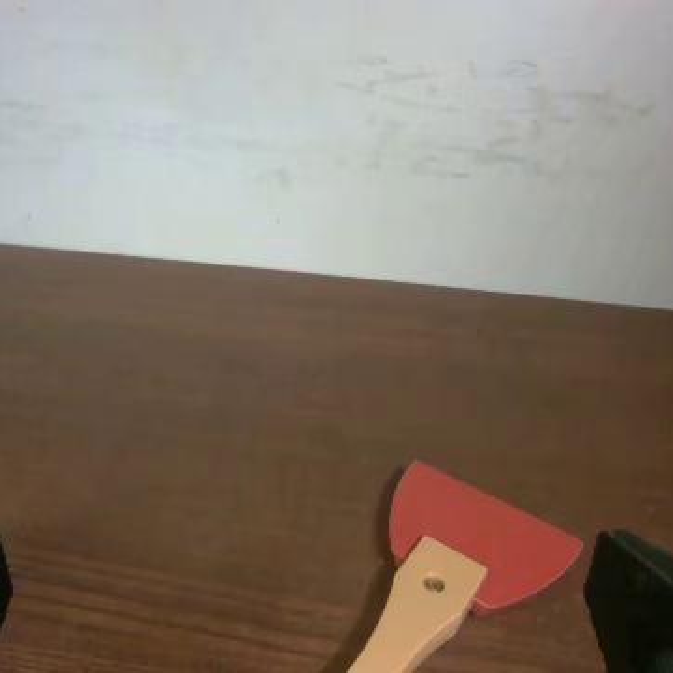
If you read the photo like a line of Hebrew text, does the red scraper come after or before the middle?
Before.
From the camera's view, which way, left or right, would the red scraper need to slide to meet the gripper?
Left.
